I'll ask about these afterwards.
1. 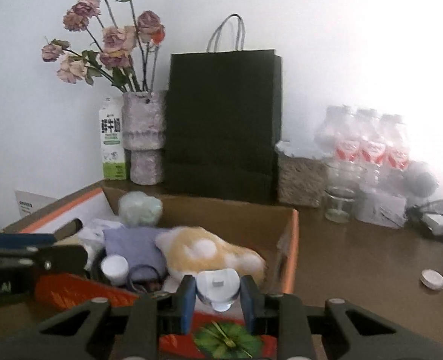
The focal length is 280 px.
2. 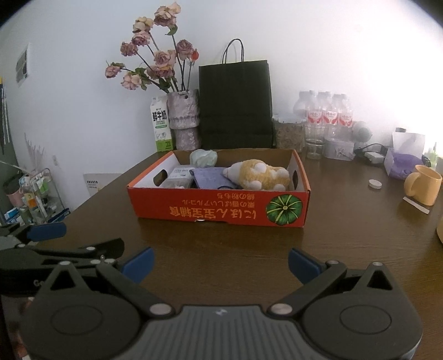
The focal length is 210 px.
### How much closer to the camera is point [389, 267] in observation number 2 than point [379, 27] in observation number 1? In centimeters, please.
29.1 cm

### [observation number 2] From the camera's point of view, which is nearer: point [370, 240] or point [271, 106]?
point [370, 240]

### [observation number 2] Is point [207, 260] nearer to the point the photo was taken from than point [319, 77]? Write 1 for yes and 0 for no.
1

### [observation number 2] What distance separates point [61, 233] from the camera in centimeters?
20.0 cm

